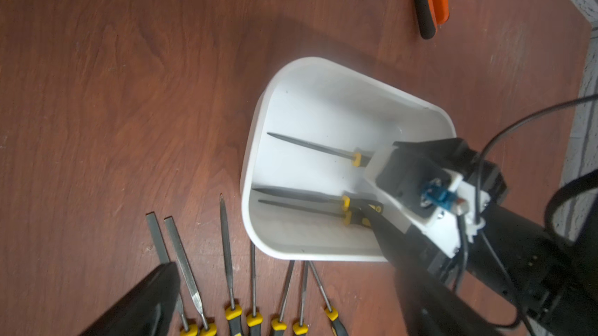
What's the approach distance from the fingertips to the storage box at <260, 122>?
Estimated 107 millimetres.

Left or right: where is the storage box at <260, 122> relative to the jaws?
Left, that's it.

